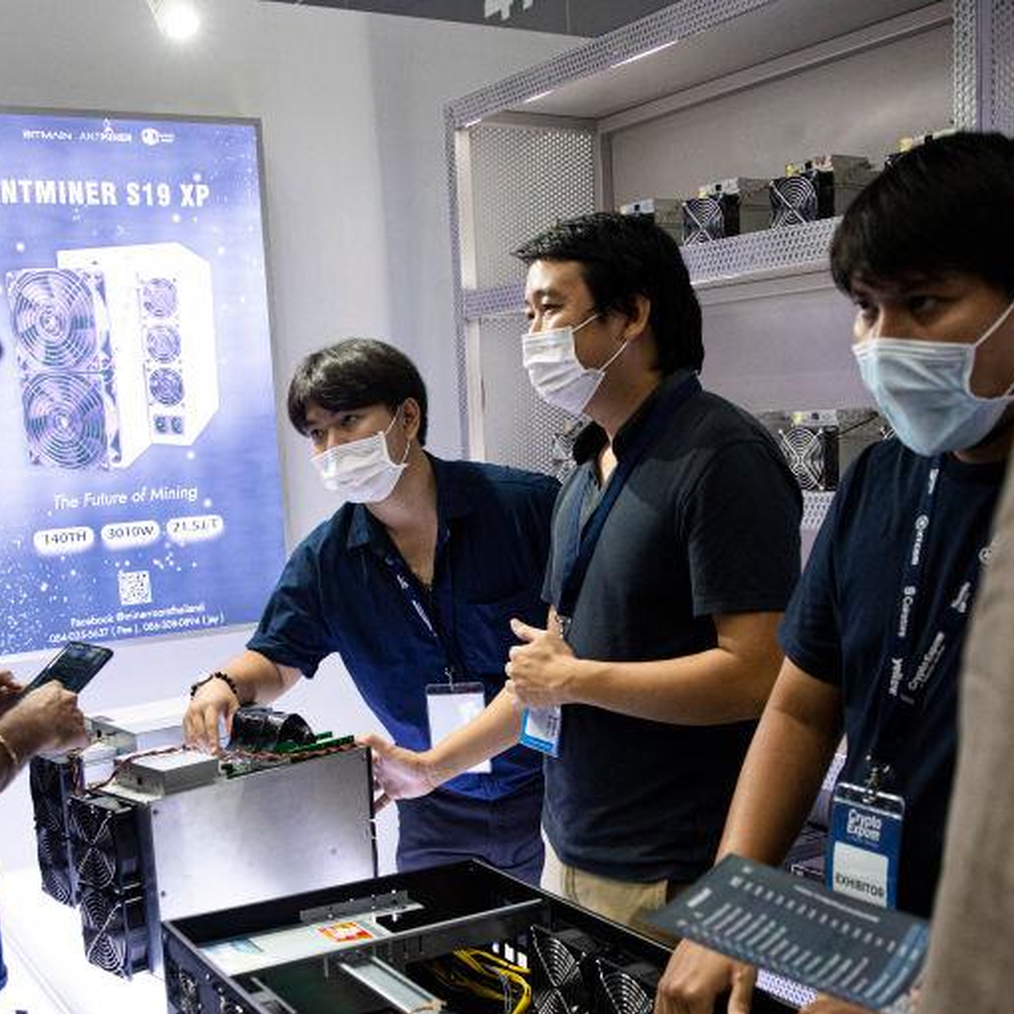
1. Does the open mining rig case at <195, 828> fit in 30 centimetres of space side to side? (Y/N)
Y.
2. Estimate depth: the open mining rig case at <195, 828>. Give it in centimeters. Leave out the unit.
184
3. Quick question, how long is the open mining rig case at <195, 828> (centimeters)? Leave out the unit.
40
